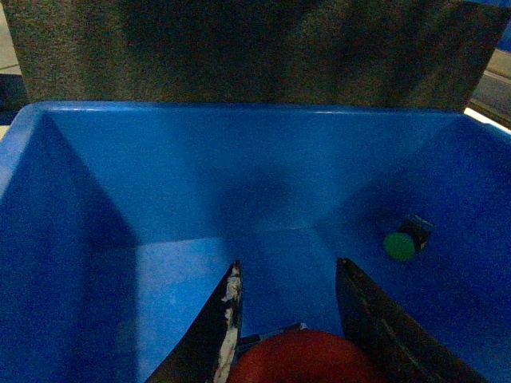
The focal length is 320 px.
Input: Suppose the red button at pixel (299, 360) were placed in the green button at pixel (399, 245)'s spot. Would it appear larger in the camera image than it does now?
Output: no
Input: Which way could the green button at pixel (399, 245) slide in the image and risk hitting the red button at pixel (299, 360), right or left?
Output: left
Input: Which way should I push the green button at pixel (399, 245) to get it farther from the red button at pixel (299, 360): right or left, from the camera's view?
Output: right
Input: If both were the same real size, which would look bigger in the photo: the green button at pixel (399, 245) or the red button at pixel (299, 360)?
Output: the red button
